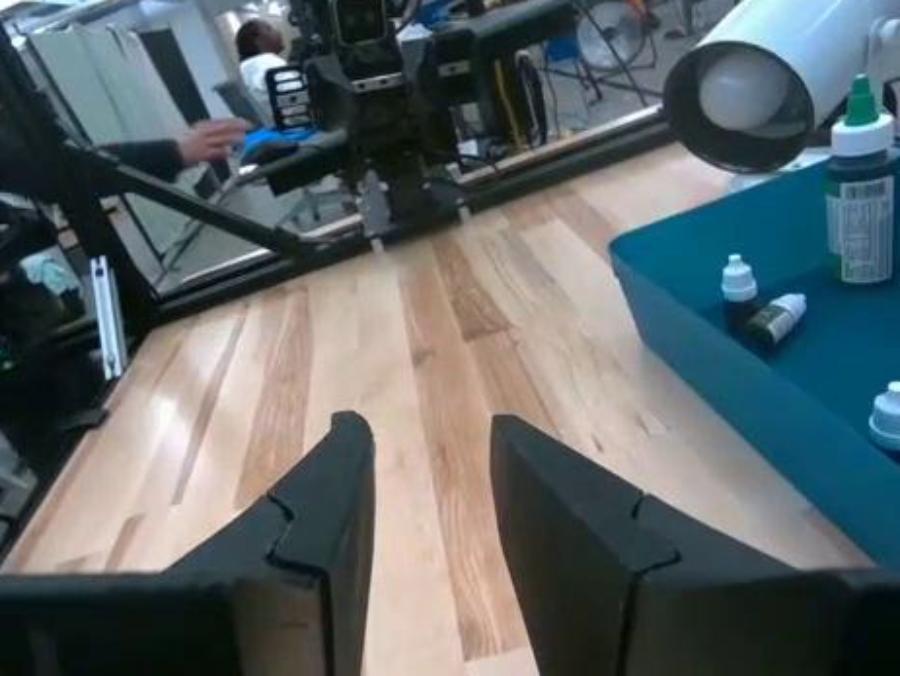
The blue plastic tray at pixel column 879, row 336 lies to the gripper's right.
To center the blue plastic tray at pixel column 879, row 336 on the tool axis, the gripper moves 267 mm right and 69 mm down.
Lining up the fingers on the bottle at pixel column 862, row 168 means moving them 267 mm right and 16 mm up.
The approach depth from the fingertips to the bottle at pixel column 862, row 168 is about 272 mm.
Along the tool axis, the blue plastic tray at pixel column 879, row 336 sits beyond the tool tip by 226 mm.
